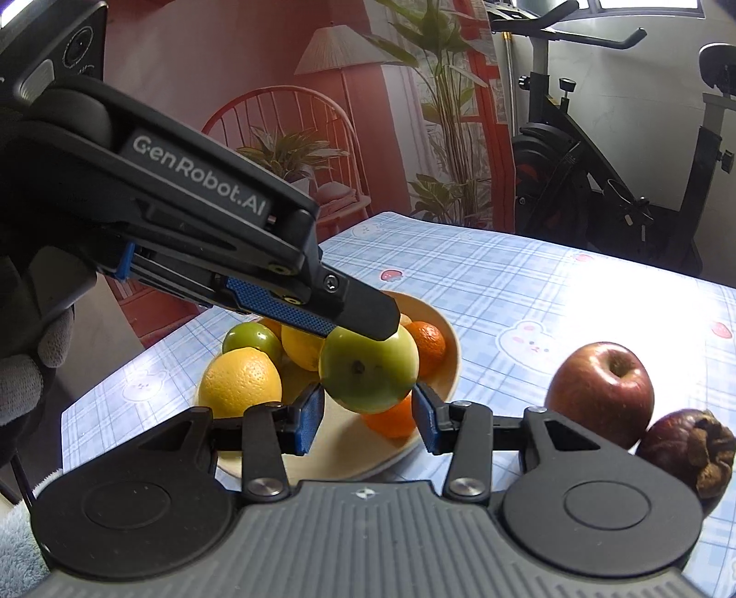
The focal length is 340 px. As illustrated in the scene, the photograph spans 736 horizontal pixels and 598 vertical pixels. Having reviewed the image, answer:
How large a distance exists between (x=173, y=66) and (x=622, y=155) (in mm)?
1361

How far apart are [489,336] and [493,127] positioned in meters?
0.88

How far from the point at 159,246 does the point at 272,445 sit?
66 millimetres

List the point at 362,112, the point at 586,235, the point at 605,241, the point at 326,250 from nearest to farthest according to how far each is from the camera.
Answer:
1. the point at 326,250
2. the point at 362,112
3. the point at 605,241
4. the point at 586,235

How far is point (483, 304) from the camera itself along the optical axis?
0.30m

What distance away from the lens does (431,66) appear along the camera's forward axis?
2.483ft

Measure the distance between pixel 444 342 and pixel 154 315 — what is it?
82.4 cm

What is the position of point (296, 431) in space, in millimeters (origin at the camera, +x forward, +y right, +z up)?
(92, -19, -36)

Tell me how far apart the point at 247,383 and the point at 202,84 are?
74.6 cm

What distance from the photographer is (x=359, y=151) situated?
2.673 feet

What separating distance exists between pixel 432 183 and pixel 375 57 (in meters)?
0.39

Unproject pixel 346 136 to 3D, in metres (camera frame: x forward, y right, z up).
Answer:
(0.784, -0.048, 0.417)

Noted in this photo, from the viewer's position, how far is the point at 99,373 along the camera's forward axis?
1.05 m

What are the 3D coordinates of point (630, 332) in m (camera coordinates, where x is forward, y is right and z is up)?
(0.215, 0.212, -0.023)

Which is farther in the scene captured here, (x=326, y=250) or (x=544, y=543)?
(x=326, y=250)

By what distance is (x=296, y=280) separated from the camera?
10.3 centimetres

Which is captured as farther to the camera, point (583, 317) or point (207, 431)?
point (583, 317)

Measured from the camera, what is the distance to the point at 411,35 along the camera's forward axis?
700mm

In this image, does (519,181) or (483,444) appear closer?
(483,444)

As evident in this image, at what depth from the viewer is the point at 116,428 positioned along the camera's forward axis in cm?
25.0

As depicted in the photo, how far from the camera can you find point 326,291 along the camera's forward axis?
0.11 m

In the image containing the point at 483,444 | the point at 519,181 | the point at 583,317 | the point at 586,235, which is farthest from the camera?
the point at 519,181

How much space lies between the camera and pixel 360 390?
0.435ft
